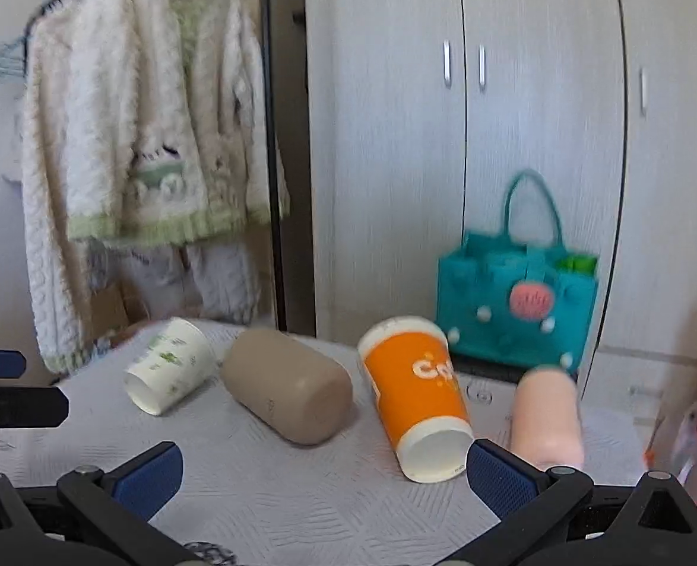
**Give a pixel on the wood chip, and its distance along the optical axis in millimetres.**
I can't spot any wood chip.

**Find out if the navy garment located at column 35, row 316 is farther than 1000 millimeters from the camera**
I can't tell, because I don't see any navy garment.

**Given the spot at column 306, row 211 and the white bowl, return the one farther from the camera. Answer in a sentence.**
I can't spot any white bowl.

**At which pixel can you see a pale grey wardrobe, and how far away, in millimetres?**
column 526, row 127, 826 millimeters

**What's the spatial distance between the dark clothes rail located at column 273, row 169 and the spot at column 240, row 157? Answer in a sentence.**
From the dark clothes rail located at column 273, row 169 to the spot at column 240, row 157 it is 229 millimeters.

